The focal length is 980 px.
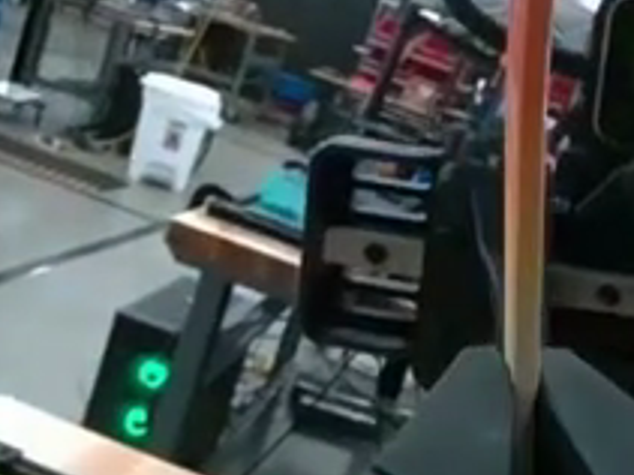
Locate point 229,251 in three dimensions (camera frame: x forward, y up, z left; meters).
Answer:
(1.719, -0.023, 0.145)

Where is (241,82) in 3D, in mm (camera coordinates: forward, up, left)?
(5678, 889, 412)

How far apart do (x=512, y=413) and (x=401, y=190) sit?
0.558 ft

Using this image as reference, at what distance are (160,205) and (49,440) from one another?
4.581 m

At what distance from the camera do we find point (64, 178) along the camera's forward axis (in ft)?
17.469

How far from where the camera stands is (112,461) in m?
0.784

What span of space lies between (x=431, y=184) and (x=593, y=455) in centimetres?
17.1

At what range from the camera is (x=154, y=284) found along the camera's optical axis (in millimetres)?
4133

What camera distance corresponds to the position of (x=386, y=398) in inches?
105.04

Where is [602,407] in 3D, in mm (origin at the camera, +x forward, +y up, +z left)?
(85, -15, -26)

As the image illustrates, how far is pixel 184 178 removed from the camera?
547.5cm

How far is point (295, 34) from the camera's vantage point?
5.605 m

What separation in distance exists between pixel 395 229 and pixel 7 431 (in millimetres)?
600

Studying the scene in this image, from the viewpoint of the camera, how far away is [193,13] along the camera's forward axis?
5.674 m

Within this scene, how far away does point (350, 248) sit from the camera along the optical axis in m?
0.257

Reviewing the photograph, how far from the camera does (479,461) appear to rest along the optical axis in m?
0.076
